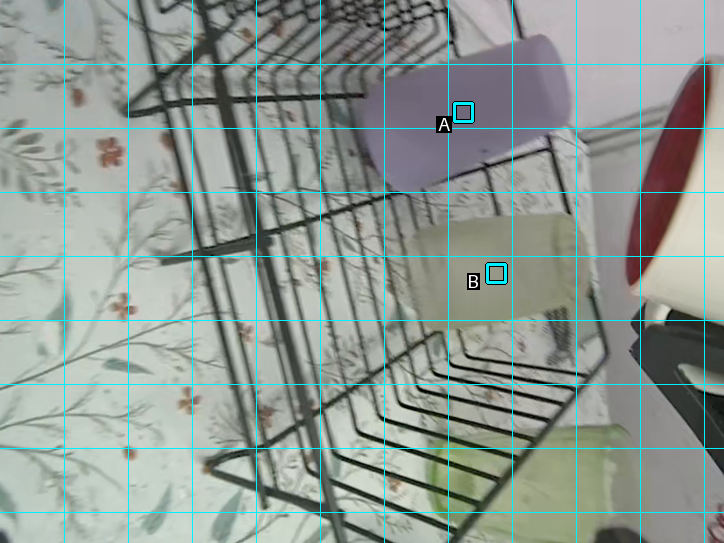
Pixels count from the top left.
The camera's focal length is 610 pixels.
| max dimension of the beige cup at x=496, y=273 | 5.1 in |
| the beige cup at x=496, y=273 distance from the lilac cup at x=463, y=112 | 4.2 in |
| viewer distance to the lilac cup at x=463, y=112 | 16.4 in |
